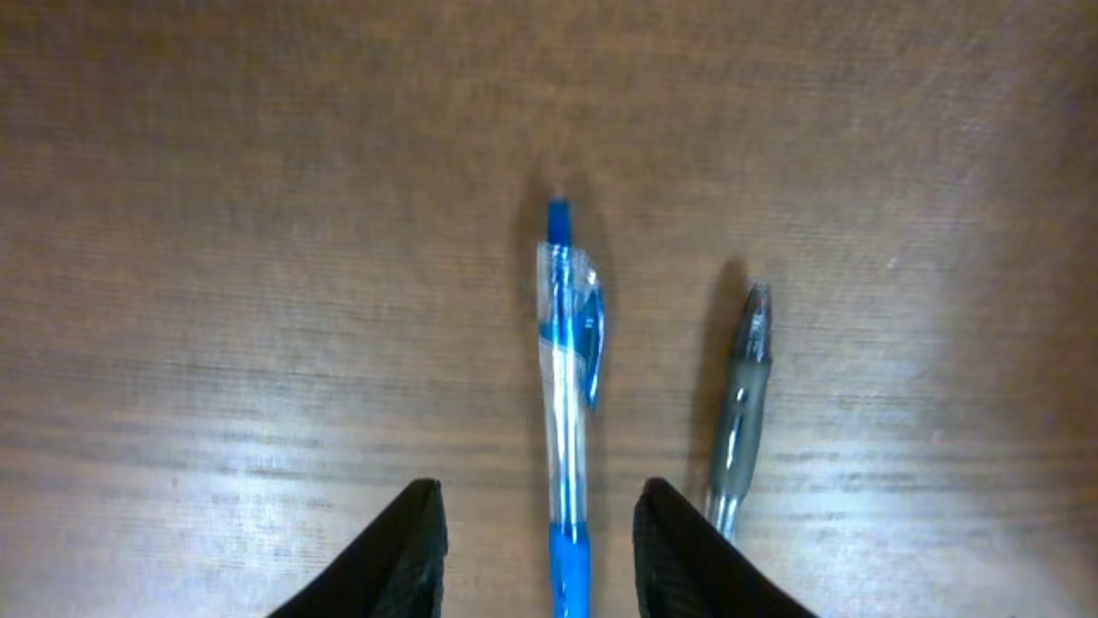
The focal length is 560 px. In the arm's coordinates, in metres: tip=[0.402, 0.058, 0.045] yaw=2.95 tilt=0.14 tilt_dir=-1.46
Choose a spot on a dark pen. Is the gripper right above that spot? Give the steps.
Dark pen: pixel (748, 359)
Going straight down, the gripper lands at: (556, 381)
Gap right in the picture ≈ 0.049 m
Gap up in the picture ≈ 0.005 m
Picture right, in the arm's axes = (cos(yaw), sin(yaw)) = (cos(2.95), sin(2.95)) = (-0.982, 0.190)
Picture up, in the arm's axes = (-sin(yaw), cos(yaw)) = (-0.190, -0.982)
Move = gap right × picture right + gap up × picture up = 0.049 × (-0.982, 0.190) + 0.005 × (-0.190, -0.982) = (-0.049, 0.004) m
Target = tip + move = (0.402, 0.058) + (-0.049, 0.004) = (0.353, 0.062) m
Length of the move = √((-0.049)² + 0.004²) = 0.049 m
Lined up (within 0.02 m)? 0.049 ≥ 0.02, so no
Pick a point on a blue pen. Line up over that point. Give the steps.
Blue pen: pixel (570, 290)
Going straight down, the gripper lands at: (556, 381)
Gap right in the picture ≈ 0.003 m
Gap up in the picture ≈ 0.024 m
Picture right, in the arm's axes = (cos(yaw), sin(yaw)) = (cos(2.95), sin(2.95)) = (-0.982, 0.190)
Picture up, in the arm's axes = (-sin(yaw), cos(yaw)) = (-0.190, -0.982)
Move = gap right × picture right + gap up × picture up = 0.003 × (-0.982, 0.190) + 0.024 × (-0.190, -0.982) = (-0.008, -0.023) m
Target = tip + move = (0.402, 0.058) + (-0.008, -0.023) = (0.394, 0.035) m
Length of the move = √((-0.008)² + (-0.023)²) = 0.024 m
Lined up before the move (within 0.02 m)? 0.024 ≥ 0.02, so no
